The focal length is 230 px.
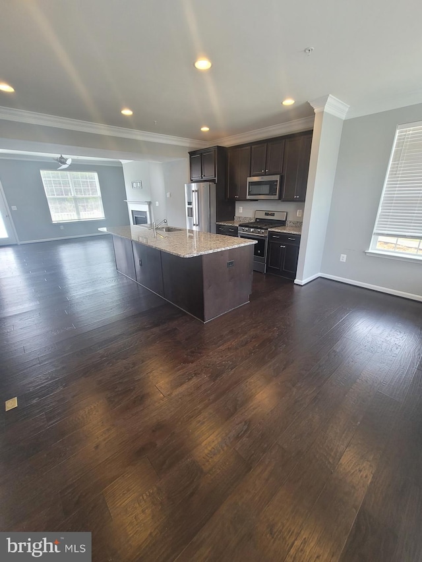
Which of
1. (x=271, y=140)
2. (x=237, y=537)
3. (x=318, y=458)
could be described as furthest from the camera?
(x=271, y=140)

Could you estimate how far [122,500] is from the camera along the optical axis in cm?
120

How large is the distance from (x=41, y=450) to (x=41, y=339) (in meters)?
1.45

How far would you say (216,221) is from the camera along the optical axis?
5.39 meters

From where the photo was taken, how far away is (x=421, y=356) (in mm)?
2273

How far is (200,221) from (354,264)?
128 inches

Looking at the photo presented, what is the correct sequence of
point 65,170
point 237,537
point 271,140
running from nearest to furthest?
point 237,537, point 271,140, point 65,170

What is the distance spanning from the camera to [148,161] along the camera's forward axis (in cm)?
672

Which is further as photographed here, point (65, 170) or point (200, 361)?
point (65, 170)

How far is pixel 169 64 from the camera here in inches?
89.4

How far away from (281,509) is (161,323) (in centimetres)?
206

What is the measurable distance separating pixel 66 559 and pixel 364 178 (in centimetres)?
472

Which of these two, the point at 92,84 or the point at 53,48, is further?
the point at 92,84

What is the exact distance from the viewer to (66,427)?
158cm

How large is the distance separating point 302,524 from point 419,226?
12.2 feet

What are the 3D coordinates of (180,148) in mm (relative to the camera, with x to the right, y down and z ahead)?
(-711, -3073, 5379)

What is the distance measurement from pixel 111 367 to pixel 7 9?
8.95 feet

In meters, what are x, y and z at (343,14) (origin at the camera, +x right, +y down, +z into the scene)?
(0.94, -1.89, 1.64)

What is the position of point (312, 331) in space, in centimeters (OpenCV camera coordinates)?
(117, 58, 267)

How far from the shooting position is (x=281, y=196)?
431 cm

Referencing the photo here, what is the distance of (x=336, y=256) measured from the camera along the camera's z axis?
4.07 metres

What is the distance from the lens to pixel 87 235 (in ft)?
27.8
